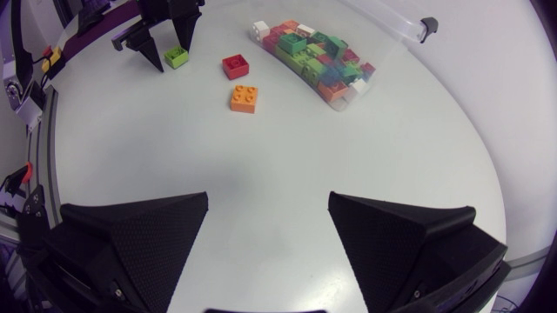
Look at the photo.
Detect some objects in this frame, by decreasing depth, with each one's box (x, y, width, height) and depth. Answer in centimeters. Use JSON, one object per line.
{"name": "white toy brick", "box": [251, 21, 19, 22], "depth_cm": 30.6}
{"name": "red toy brick", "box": [263, 33, 16, 22], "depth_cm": 30.6}
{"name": "red toy brick", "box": [222, 54, 27, 26], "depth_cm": 27.9}
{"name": "red toy brick", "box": [270, 24, 20, 13], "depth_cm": 26.6}
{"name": "orange toy brick", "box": [318, 81, 30, 22], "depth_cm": 26.2}
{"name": "orange toy brick", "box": [231, 85, 27, 29], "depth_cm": 25.3}
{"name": "red toy brick", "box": [316, 54, 17, 11], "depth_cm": 23.7}
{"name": "white toy brick", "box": [296, 24, 19, 13], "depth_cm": 23.0}
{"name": "white toy brick", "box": [343, 78, 25, 25], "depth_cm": 22.6}
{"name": "clear plastic container", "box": [244, 0, 182, 111], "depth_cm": 20.2}
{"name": "red toy brick", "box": [342, 49, 18, 14], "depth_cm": 19.9}

